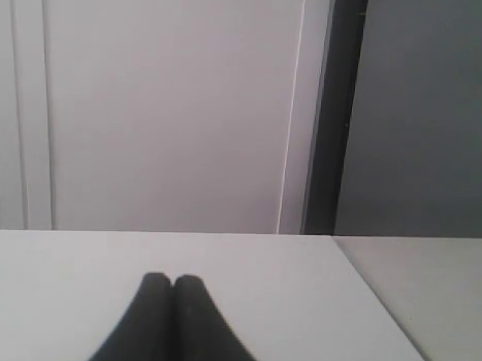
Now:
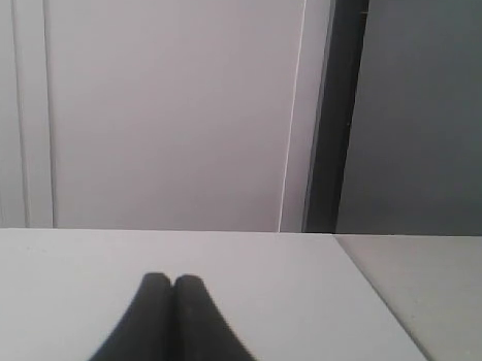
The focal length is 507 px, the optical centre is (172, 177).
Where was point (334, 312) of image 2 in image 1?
[333, 314]
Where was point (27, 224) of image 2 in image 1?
[25, 225]
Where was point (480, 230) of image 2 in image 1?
[479, 231]
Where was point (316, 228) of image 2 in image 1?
[315, 230]
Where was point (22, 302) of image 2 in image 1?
[20, 304]
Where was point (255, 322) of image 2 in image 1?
[254, 324]
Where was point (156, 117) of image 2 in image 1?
[155, 118]
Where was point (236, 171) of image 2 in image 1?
[235, 172]
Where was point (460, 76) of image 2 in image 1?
[459, 78]
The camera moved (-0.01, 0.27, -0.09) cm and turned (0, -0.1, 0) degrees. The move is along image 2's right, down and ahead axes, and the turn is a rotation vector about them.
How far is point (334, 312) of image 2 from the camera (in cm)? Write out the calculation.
In image 1: (333, 314)
Lens distortion: small
Without the rotation = (333, 314) rotated by (0, 0.1, 0) degrees = (334, 314)
Parallax in y = 314 − 312 = 2 px, too small to triangulate
Depth by eye ≈ 58.1 cm
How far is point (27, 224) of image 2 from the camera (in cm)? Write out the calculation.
In image 1: (25, 225)
Lens distortion: small
Without the rotation = (25, 225) rotated by (0, 0.1, 0) degrees = (26, 225)
Parallax in x = 26 − 27 = -1 px, too small to triangulate
Depth by eye ≈ 98.9 cm
